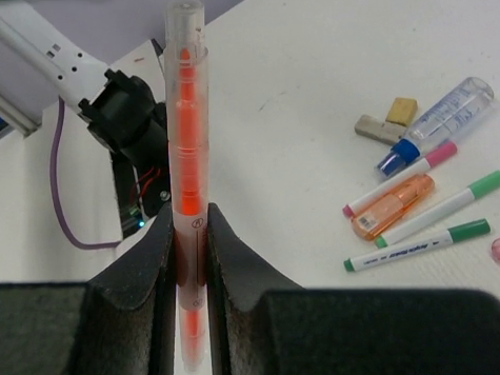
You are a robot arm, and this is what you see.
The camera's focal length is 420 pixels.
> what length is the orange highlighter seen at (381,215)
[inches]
Approx. 3.4 in
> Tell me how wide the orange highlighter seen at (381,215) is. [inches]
Approx. 1.0 in
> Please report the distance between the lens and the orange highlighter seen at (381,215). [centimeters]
Approx. 38.6 cm
